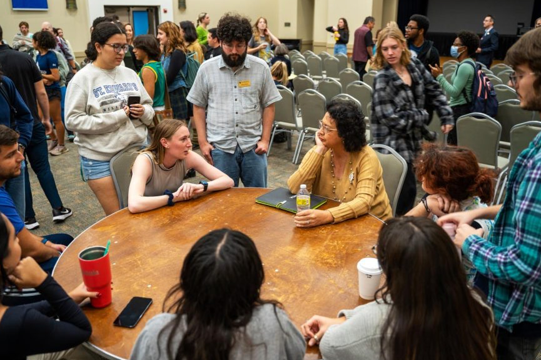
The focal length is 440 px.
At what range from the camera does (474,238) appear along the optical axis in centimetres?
136

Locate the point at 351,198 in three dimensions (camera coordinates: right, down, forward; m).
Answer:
(0.45, 0.10, 2.43)

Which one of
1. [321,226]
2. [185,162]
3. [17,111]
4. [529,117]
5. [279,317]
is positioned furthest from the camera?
[529,117]

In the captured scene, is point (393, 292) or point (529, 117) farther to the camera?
point (529, 117)

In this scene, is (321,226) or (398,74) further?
(398,74)

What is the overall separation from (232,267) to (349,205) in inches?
47.8

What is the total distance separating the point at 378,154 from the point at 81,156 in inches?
75.3

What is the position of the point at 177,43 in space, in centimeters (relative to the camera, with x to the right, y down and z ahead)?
(-105, -154, 492)

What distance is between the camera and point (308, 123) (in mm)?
5293

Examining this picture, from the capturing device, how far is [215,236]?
112 centimetres

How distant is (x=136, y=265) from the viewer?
1780mm

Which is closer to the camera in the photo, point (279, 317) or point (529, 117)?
point (279, 317)

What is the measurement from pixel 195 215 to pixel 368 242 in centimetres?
88

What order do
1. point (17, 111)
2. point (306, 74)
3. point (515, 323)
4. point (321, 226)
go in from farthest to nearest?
point (306, 74) → point (17, 111) → point (321, 226) → point (515, 323)

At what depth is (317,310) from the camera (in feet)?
4.92

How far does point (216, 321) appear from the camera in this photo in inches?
41.6

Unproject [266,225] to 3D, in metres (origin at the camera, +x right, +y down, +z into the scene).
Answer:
(-0.02, 0.22, 2.13)

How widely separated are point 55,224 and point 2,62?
4.88ft

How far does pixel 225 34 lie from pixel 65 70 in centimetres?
430

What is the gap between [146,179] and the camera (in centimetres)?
243

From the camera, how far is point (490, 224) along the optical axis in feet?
6.02

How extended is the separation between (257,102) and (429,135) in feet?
4.15

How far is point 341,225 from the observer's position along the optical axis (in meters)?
2.13
